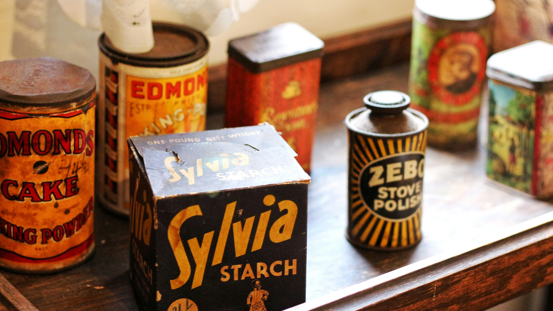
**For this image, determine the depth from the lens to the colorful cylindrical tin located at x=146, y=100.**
0.791 m

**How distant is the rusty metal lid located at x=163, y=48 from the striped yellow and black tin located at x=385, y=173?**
0.202 m

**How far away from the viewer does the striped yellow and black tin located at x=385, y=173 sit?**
0.770 m

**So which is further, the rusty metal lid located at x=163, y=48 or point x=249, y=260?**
the rusty metal lid located at x=163, y=48

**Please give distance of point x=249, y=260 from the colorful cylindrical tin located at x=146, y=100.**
0.170 m

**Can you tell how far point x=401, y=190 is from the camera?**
0.778 m

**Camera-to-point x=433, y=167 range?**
0.931 m

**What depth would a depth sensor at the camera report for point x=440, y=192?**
0.890 m

